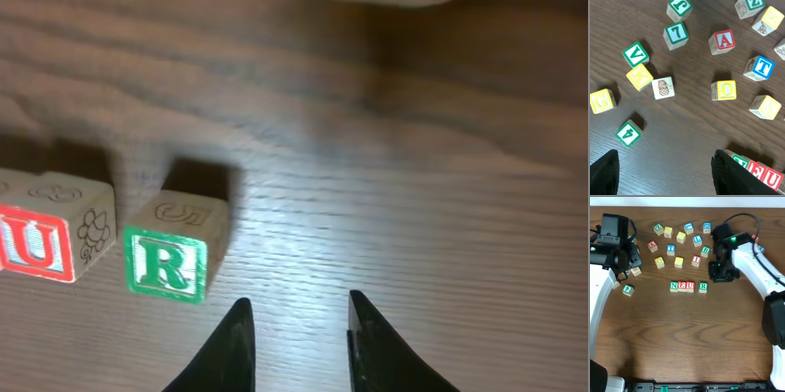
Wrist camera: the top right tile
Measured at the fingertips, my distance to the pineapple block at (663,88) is one hundred seventy-seven millimetres.
